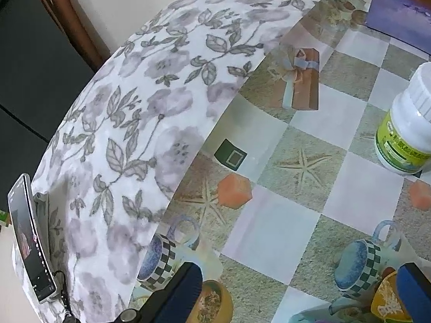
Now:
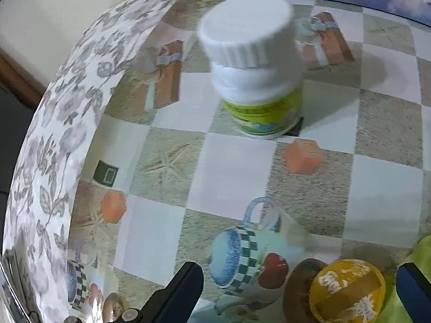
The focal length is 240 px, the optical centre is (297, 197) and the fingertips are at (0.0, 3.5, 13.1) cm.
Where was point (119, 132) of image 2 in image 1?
[253, 118]
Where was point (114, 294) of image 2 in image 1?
[213, 281]
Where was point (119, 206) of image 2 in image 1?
[243, 193]
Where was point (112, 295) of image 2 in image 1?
[210, 281]
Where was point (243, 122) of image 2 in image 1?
[398, 157]
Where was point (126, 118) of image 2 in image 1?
[262, 106]
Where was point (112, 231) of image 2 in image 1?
[228, 216]
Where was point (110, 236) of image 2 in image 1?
[224, 220]
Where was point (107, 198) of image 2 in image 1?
[228, 181]
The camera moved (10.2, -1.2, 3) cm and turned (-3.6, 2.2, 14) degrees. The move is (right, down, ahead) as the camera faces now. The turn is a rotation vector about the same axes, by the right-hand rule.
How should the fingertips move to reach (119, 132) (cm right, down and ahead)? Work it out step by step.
In image 1: (253, 118)
Lens distortion: too large to triangulate
Depth by eye ≈ 17.6 cm
Right of the camera ≈ -17.0 cm
Down from the camera ≈ -6.2 cm
From the fingertips = (right, down, depth) − fingertips = (-17.0, -6.2, 17.6) − (0.0, 3.5, 13.1) = (-17.0, -9.7, 4.5) cm
Between the fingers? no
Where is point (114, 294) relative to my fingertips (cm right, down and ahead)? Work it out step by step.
In image 1: (213, 281)
Lens distortion: too large to triangulate
Depth by eye ≈ 15.3 cm
Right of the camera ≈ -16.2 cm
Down from the camera ≈ 8.6 cm
From the fingertips = (right, down, depth) − fingertips = (-16.2, 8.6, 15.3) − (0.0, 3.5, 13.1) = (-16.2, 5.1, 2.2) cm
Between the fingers? no
